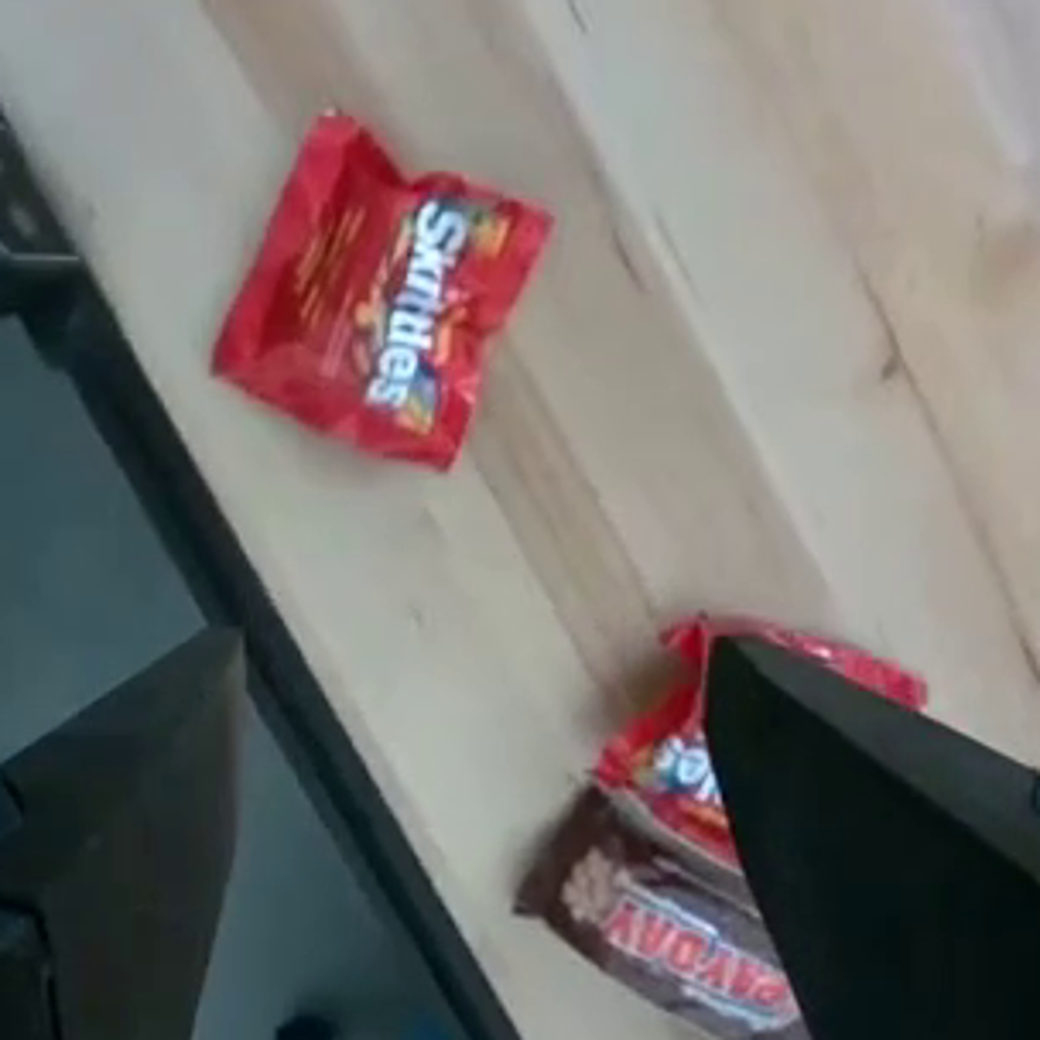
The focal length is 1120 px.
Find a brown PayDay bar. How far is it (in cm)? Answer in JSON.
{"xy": [617, 891], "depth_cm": 30.4}
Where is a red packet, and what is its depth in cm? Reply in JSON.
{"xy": [395, 258], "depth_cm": 29.0}
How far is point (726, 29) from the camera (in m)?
0.291
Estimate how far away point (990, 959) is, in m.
0.065
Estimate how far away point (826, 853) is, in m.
0.084
